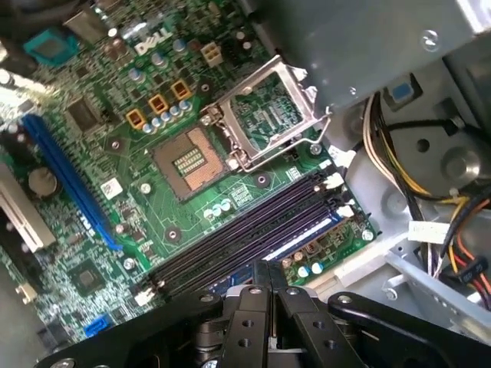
**Question:** Please work out how wide the open processor socket is.
**Answer:** From the image, the width of the open processor socket is estimated at 1.5 inches.

**Question:** Please report the distance between the lens and the ram.
**Answer:** Relative to the camera, the ram sits at a depth of 7.6 inches.

